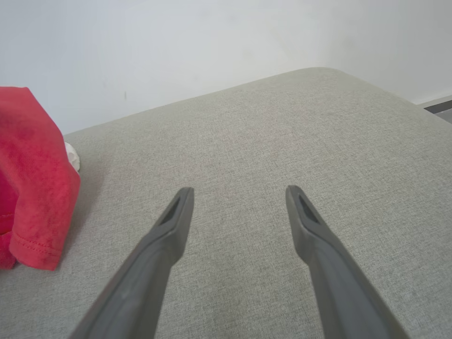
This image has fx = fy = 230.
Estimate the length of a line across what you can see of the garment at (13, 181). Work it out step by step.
Actual size ≈ 16.0 cm
Edge pixels: (13, 87), (13, 265)
Size in the image = 265 − 87 = 178 px
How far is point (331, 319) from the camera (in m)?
0.063
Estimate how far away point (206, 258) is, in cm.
18.4
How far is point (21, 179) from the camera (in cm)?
18.9
